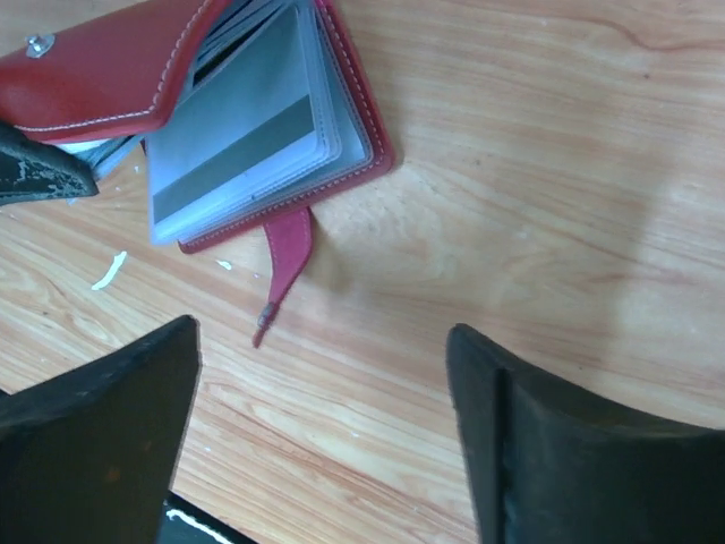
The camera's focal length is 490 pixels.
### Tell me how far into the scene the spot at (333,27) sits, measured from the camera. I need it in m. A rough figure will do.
0.16 m

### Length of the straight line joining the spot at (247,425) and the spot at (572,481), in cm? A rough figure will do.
18 cm

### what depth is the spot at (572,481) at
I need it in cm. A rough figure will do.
7 cm

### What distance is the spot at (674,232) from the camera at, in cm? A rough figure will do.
15 cm

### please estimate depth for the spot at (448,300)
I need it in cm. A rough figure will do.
18 cm

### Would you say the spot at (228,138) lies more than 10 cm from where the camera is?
yes

